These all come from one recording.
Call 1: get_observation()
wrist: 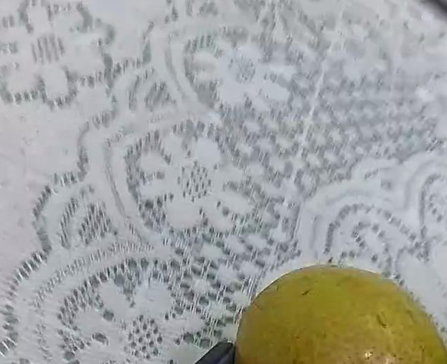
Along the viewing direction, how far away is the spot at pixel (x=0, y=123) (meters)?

~0.207 meters

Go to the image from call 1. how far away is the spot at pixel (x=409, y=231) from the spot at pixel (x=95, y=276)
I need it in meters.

~0.166 meters

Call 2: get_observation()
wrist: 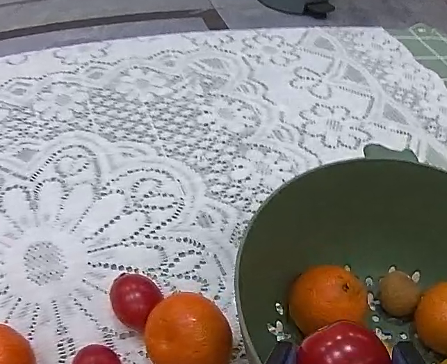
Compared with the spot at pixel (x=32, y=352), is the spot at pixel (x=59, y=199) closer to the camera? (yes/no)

No

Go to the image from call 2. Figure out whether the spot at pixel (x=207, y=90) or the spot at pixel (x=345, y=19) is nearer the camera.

The spot at pixel (x=207, y=90)

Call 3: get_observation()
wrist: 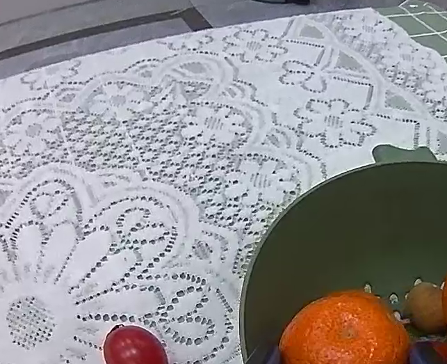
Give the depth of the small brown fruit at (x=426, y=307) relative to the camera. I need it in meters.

~0.258 meters

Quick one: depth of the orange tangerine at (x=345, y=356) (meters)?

~0.137 meters

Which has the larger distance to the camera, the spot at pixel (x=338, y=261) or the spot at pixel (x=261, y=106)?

The spot at pixel (x=261, y=106)

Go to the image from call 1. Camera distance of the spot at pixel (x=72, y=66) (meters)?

~0.234 meters

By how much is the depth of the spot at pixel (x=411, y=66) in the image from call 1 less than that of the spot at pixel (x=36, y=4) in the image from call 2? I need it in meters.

1.208 meters

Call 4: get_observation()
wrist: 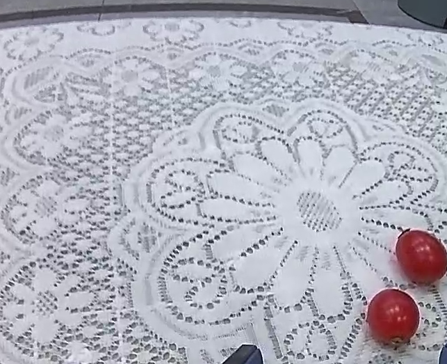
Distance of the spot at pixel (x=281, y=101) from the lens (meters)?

~0.428 meters

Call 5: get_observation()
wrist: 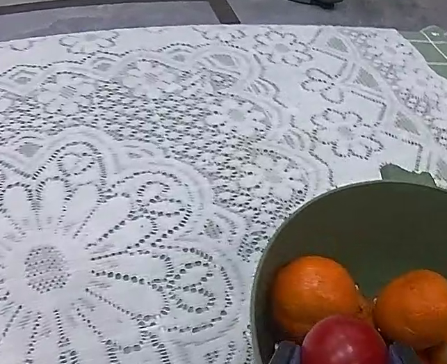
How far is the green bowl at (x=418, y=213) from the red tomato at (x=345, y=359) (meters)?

~0.180 meters

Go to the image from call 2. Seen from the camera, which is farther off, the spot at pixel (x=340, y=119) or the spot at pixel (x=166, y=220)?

The spot at pixel (x=340, y=119)

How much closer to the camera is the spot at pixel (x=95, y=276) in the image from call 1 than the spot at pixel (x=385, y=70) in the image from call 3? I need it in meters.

0.294 meters

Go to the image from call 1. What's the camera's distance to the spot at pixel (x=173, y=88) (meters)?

~0.250 meters

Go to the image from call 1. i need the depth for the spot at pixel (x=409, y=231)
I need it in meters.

~0.265 meters

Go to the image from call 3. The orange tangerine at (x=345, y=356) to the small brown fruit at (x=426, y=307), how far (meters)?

~0.143 meters

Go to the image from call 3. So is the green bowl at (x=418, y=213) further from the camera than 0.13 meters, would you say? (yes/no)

Yes

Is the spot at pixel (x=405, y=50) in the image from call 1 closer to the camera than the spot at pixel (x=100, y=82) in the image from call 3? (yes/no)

Yes

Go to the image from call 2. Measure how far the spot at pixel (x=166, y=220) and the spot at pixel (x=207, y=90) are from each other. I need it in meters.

~0.166 meters

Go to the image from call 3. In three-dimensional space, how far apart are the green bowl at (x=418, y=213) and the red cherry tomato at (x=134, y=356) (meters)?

~0.165 meters

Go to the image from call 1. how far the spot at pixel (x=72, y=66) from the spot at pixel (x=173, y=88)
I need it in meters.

~0.051 meters

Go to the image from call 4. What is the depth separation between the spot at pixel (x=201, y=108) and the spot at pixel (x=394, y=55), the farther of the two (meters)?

~0.096 meters

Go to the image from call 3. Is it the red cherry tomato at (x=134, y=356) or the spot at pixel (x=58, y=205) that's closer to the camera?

The red cherry tomato at (x=134, y=356)

